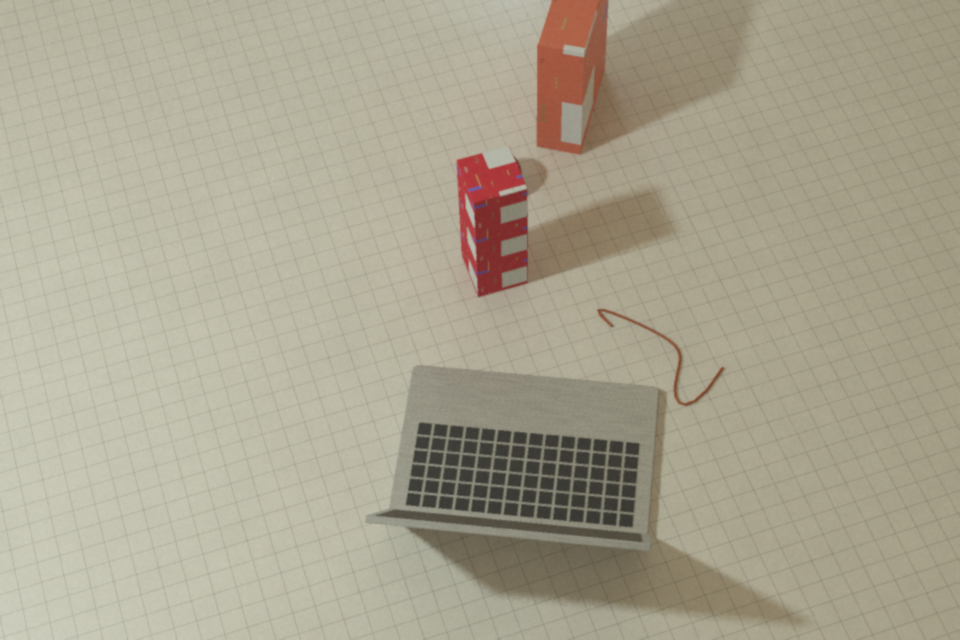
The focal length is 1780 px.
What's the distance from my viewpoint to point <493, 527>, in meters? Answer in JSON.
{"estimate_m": 1.87}

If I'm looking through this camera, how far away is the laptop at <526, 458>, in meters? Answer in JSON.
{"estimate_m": 2.09}

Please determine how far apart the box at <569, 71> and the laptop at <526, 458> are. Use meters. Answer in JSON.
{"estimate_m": 0.49}

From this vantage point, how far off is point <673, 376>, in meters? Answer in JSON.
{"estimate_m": 2.16}

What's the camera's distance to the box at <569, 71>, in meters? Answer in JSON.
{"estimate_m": 2.22}

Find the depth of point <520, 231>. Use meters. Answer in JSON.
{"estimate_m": 2.14}

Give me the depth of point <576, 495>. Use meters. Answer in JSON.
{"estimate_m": 2.06}

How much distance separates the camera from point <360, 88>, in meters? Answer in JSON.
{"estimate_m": 2.42}

